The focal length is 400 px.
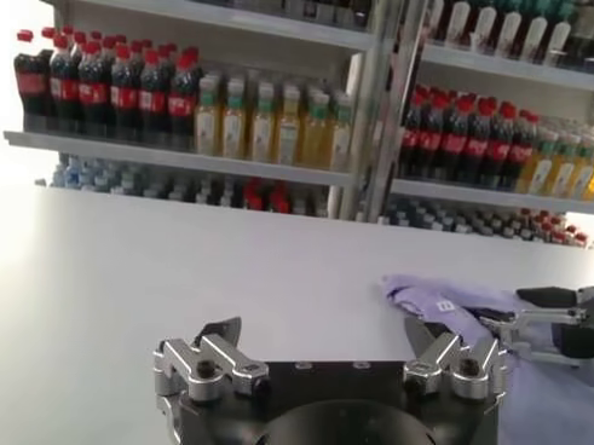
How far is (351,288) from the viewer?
426mm

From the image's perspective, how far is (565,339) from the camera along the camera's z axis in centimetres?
32.5

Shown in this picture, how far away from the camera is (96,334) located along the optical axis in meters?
0.306

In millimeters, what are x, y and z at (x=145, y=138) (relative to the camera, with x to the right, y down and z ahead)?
(-396, -220, 1050)

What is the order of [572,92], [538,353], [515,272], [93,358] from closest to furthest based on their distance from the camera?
[93,358] < [538,353] < [515,272] < [572,92]

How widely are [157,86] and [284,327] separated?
84.9cm

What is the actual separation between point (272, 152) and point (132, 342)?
2.787ft

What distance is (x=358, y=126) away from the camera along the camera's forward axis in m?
1.091

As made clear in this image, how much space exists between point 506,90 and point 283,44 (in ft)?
2.676

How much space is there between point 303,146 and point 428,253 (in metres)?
0.637

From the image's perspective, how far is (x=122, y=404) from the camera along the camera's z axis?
10.03 inches

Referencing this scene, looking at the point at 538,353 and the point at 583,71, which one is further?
the point at 583,71

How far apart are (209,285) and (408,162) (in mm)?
885

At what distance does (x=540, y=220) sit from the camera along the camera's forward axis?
137.0cm

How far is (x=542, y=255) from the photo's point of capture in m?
0.589

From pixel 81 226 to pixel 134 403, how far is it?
10.49 inches

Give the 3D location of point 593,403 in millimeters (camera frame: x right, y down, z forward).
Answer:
(231, 141, 304)

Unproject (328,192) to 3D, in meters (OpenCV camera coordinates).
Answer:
(0.112, -0.105, 1.422)

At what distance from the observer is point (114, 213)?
1.634 feet

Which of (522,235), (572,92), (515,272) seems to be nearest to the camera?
(515,272)

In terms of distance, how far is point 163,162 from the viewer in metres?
1.051

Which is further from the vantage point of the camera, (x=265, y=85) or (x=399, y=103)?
(x=265, y=85)

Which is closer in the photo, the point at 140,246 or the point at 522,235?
the point at 140,246
